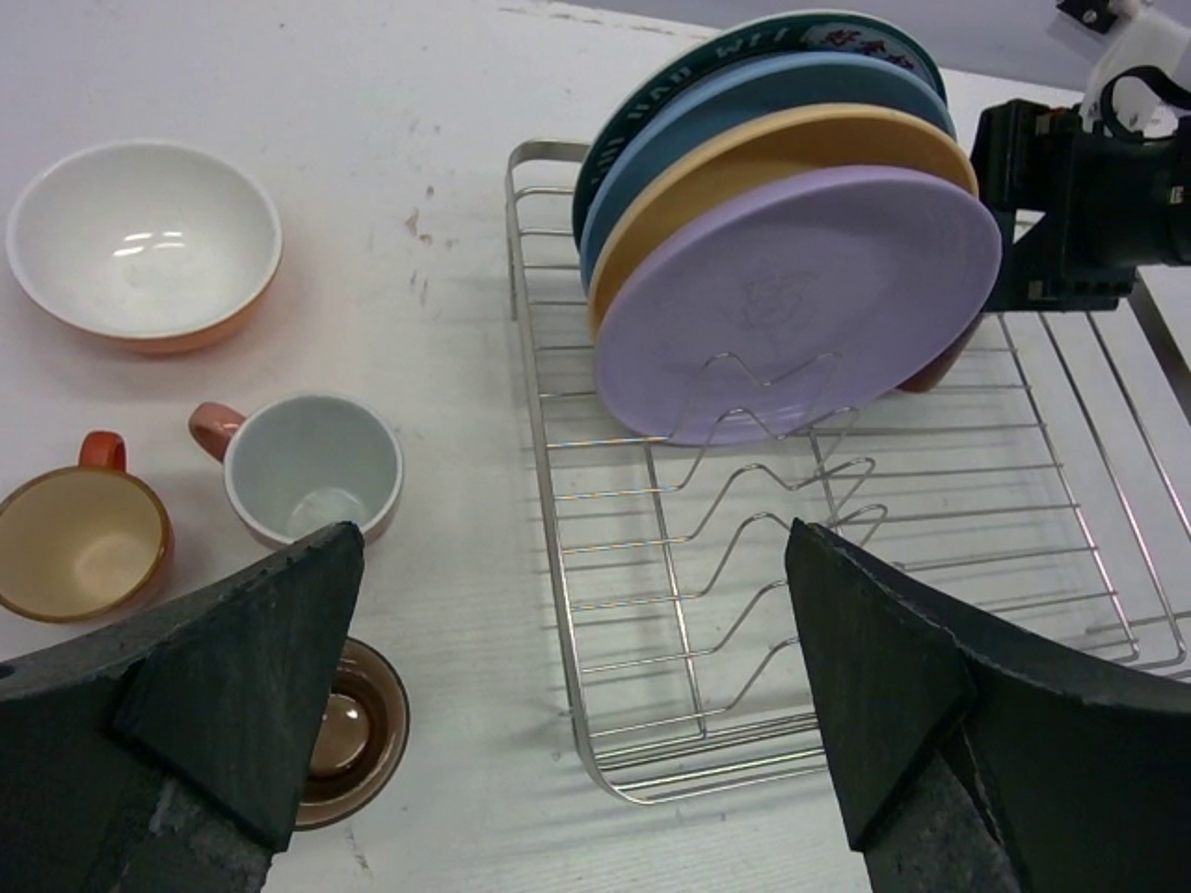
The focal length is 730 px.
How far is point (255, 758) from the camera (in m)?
0.102
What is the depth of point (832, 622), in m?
0.119
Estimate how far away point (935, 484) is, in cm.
48.7
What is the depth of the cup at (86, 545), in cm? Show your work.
Actual span ≈ 7.8 cm
Edges: (86, 436), (86, 618)
Apparent span = 618 − 436 = 182 px
Distance from the camera = focal length × actual span / apparent span = 730 × 7.8 / 182 = 31.3 cm
